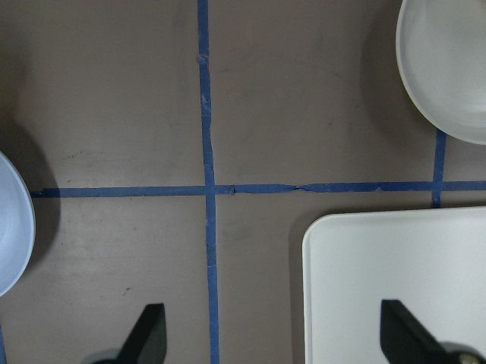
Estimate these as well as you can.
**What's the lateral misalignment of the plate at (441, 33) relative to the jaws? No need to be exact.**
right by 0.18 m

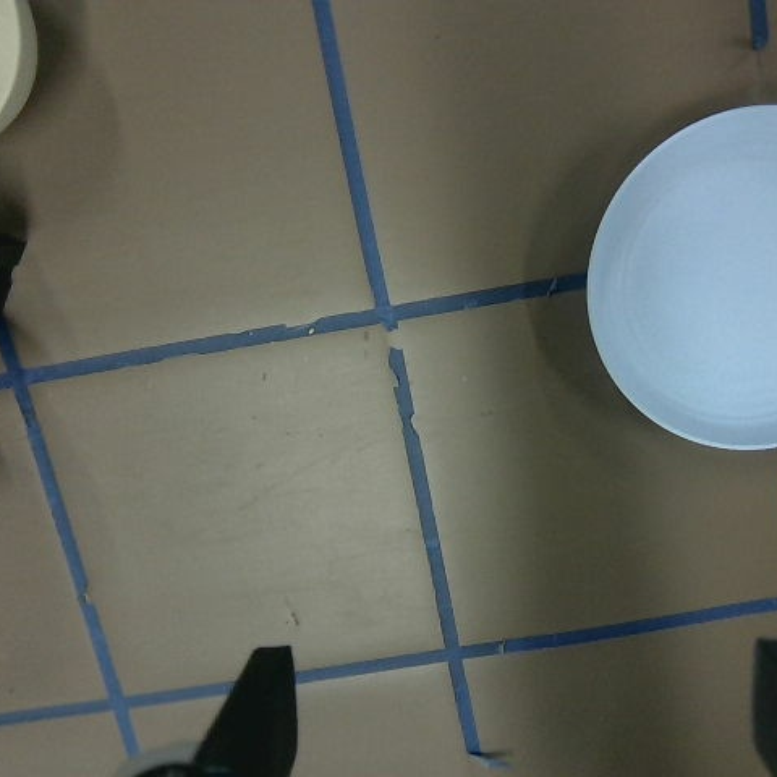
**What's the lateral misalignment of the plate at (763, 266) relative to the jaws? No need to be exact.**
right by 0.17 m

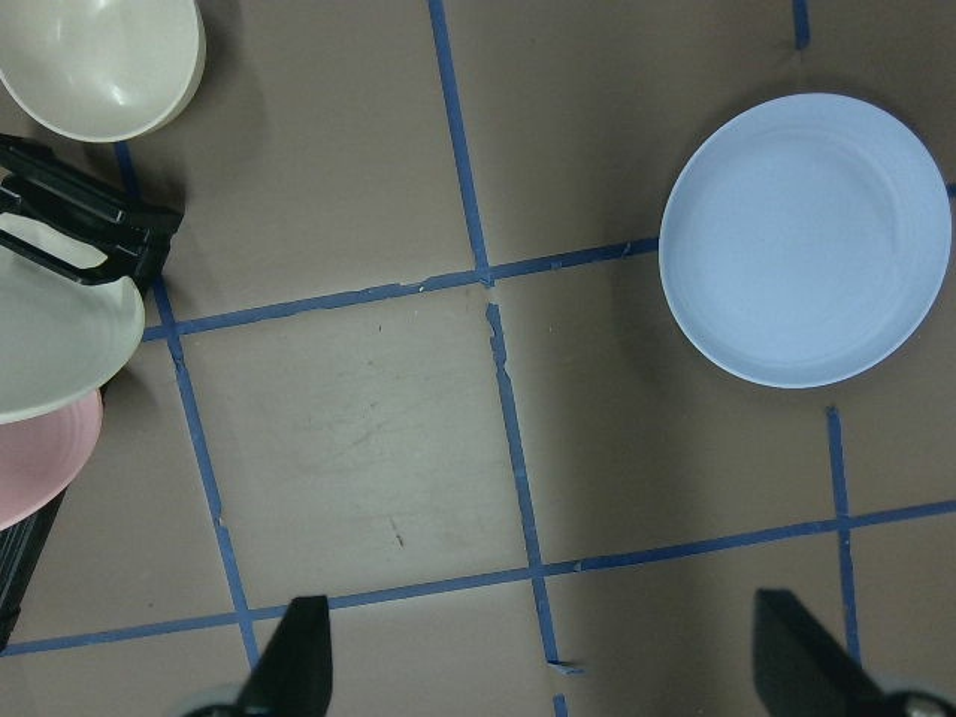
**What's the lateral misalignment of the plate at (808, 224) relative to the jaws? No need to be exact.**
right by 0.22 m

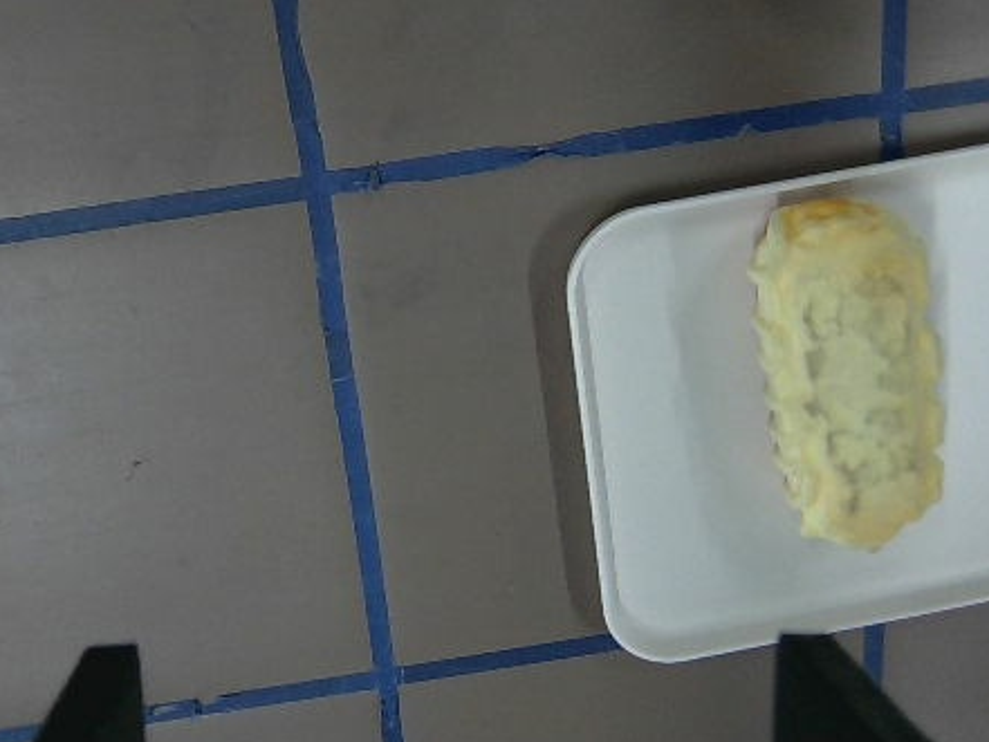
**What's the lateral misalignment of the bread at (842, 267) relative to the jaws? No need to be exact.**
right by 0.17 m

